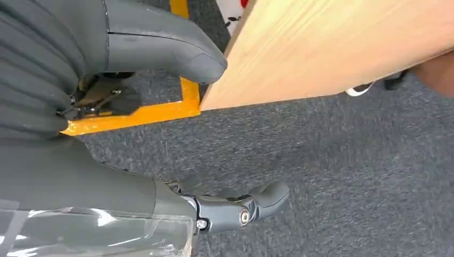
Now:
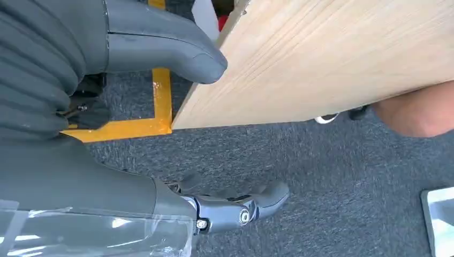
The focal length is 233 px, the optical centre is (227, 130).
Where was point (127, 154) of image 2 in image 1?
[159, 137]
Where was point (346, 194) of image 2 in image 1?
[384, 168]
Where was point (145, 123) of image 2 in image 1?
[174, 106]
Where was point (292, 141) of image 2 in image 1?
[322, 116]
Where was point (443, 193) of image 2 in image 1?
out of view
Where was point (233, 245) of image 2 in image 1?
[267, 222]
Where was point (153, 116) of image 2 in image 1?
[181, 99]
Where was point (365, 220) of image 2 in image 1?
[406, 195]
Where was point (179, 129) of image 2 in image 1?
[207, 110]
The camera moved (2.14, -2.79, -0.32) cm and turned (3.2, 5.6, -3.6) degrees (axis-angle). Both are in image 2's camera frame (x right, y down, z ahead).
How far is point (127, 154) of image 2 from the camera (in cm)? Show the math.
Match in image 1: (159, 137)
Lens distortion: small
With the camera's turn undone = (159, 137) rotated by (-3.2, -5.6, 3.6) degrees = (133, 145)
Parallax in y = 145 - 154 = -9 px, too small to triangulate
Estimated depth ≈ 75.3 cm
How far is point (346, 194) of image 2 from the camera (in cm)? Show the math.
Match in image 1: (384, 168)
Lens distortion: small
With the camera's turn undone = (384, 168) rotated by (-3.2, -5.6, 3.6) degrees = (351, 188)
Parallax in y = 188 - 194 = -6 px, too small to triangulate
Estimated depth ≈ 99.9 cm
